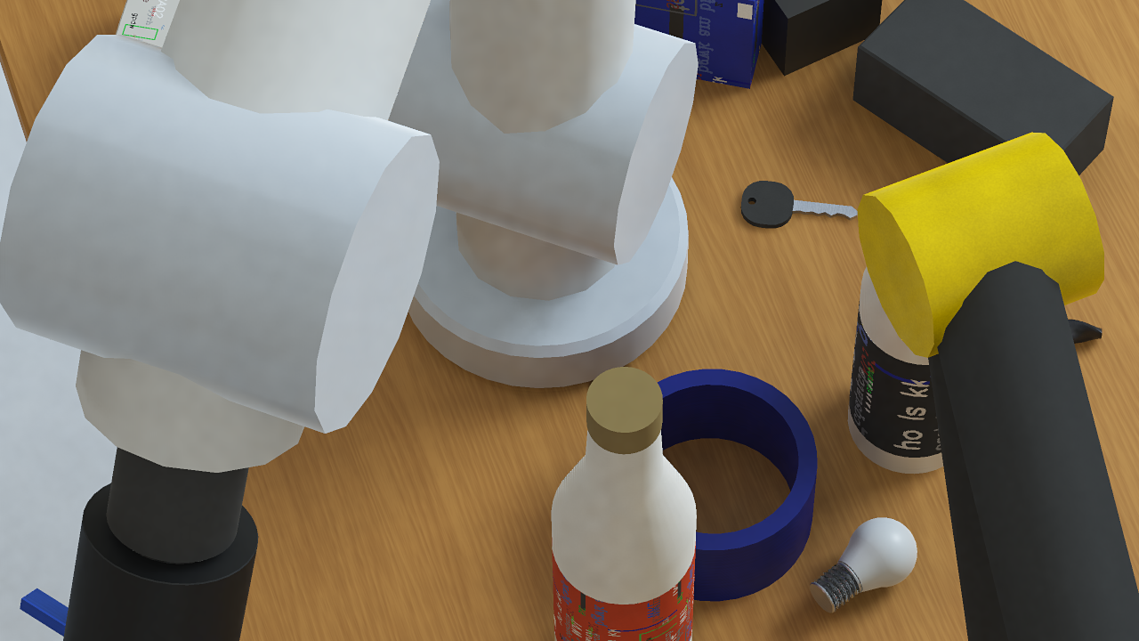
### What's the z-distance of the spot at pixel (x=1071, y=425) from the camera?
About 1.29 metres

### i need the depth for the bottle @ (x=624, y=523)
About 1.55 metres

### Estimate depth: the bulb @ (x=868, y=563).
About 1.70 metres

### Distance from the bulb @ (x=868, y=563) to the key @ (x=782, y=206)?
About 0.21 metres

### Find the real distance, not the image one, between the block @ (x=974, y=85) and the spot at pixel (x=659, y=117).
About 0.20 metres

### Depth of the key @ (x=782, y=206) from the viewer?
About 1.82 metres

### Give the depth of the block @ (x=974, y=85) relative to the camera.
About 1.81 metres

